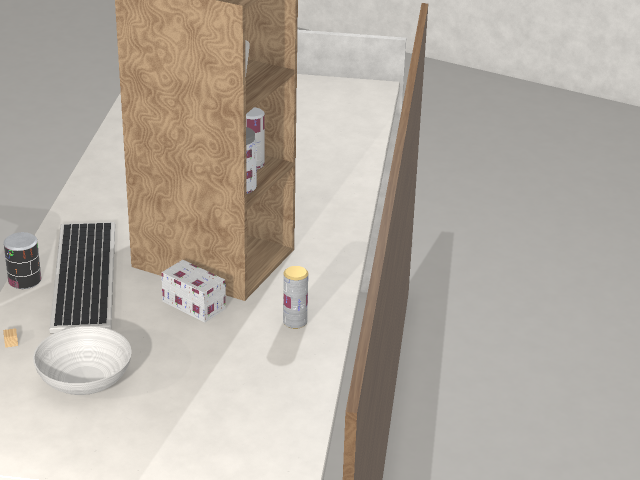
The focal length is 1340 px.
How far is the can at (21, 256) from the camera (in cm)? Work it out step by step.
Physical span ≈ 12.5 cm
Opposite edges: (19, 232), (25, 288)
Apparent span = √((25 - 19)² + (288 - 232)²) = 56 px
Distance from the camera = focal length · physical span / apparent span = 1340 · 12.5 / 56 = 299.1 cm
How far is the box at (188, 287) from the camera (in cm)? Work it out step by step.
Physical span ≈ 15.8 cm
Opposite edges: (161, 274), (225, 306)
Apparent span = √((225 - 161)² + (306 - 274)²) = 72 px
Distance from the camera = focal length · physical span / apparent span = 1340 · 15.8 / 72 = 294.1 cm
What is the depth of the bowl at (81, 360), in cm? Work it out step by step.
Physical span ≈ 19.2 cm
Opposite edges: (33, 360), (129, 360)
Apparent span = 129 - 33 = 96 px
Distance from the camera = focal length · physical span / apparent span = 1340 · 19.2 / 96 = 268.0 cm
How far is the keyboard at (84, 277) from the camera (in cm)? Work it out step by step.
Physical span ≈ 12.9 cm
Opposite edges: (55, 276), (112, 278)
Apparent span = √((112 - 55)² + (278 - 276)²) = 57 px
Distance from the camera = focal length · physical span / apparent span = 1340 · 12.9 / 57 = 303.3 cm
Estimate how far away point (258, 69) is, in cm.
292.6
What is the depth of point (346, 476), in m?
2.369
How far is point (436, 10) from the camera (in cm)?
587.2
